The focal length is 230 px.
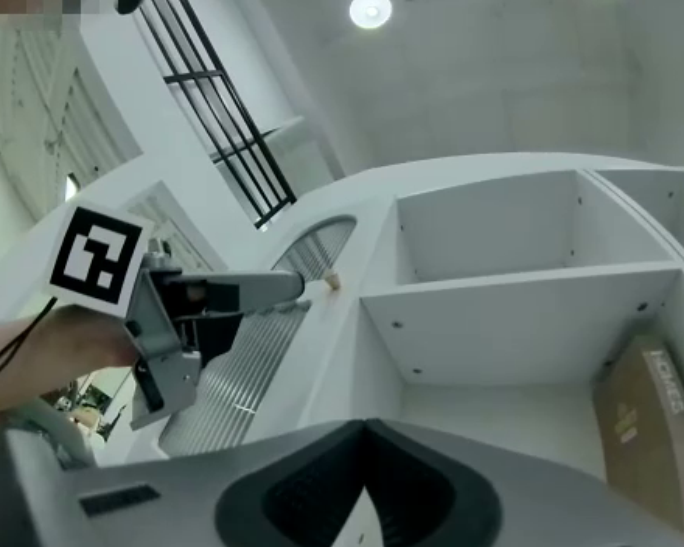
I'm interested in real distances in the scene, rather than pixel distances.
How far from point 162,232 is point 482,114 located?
192.79 inches

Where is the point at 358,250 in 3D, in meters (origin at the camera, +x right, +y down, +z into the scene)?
(0.025, -0.035, 0.364)

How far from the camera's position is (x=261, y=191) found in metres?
2.384

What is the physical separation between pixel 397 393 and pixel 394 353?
0.081m

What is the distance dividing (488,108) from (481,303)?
4.828m

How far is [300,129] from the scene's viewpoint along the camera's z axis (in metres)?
3.569

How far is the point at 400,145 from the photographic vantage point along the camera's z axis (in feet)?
13.903

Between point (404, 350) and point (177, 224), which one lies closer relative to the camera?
point (404, 350)

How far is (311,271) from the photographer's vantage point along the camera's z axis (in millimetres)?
391

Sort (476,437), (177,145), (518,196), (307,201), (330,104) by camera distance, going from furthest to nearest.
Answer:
(330,104) → (307,201) → (177,145) → (518,196) → (476,437)

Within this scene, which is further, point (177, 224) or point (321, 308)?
point (177, 224)

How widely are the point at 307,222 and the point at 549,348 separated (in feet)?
1.869

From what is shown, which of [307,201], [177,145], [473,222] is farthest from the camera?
[307,201]

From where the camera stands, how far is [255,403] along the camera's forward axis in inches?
8.48

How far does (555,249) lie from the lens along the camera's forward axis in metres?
0.431

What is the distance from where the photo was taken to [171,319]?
0.156 meters

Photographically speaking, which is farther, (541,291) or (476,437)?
(476,437)

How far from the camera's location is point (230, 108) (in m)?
2.123

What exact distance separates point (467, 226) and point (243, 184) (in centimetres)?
221.7

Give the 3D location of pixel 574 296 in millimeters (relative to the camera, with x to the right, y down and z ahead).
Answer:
(249, 17, 183)

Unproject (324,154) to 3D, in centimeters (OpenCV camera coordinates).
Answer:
(-30.0, -188.5, 358.3)

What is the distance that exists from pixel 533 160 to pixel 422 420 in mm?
1486

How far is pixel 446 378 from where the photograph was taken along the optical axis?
353mm
